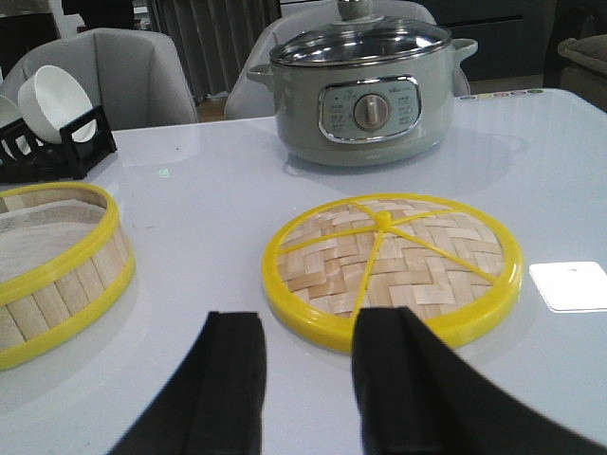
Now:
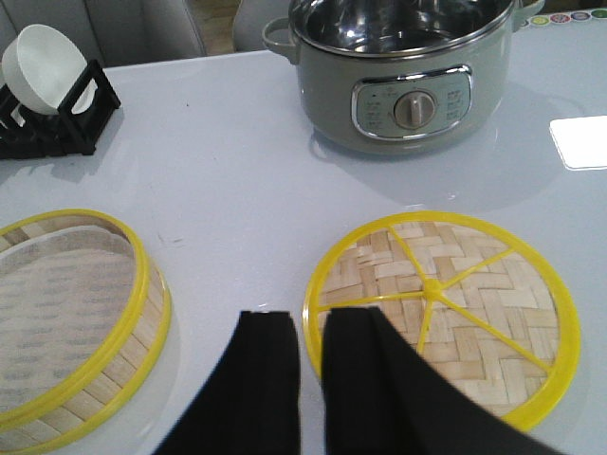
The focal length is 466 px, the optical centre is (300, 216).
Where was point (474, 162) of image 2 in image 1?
[429, 172]
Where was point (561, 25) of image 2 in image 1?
[503, 97]
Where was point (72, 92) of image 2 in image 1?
[76, 121]
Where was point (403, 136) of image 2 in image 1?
[363, 139]
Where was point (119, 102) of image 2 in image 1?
[115, 147]
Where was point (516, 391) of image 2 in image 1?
[463, 294]
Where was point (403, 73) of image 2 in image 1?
[360, 78]
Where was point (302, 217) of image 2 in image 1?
[270, 209]
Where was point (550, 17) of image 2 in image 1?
[493, 94]
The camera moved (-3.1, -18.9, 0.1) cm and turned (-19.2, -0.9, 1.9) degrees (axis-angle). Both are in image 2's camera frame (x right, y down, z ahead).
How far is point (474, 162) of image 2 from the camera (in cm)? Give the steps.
Match in image 1: (429, 172)
Lens distortion: small
Without the rotation = (429, 172) rotated by (19.2, 0.9, -1.9) degrees = (445, -3)
Shift in y = -3 - 162 = -165 px
Pixels from centre = -3 - 216 = -219 px
Depth = (focal length * move down - pixels from centre * move ahead) / shift = (466 * (-18.9) - (-219) * 0.1) / (-165) = (-8807.4 - (-21.9)) / (-165) = -8785.5 / (-165) = 53.2 cm
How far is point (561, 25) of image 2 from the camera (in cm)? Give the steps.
Match in image 1: (503, 97)
Lens distortion: small
Without the rotation = (503, 97) rotated by (19.2, 0.9, -1.9) degrees = (539, -103)
Shift in y = -103 - 25 = -128 px
Pixels from centre = -103 - 216 = -319 px
Depth = (focal length * move down - pixels from centre * move ahead) / shift = (466 * (-18.9) - (-319) * 0.1) / (-128) = (-8807.4 - (-31.9)) / (-128) = -8775.5 / (-128) = 68.6 cm
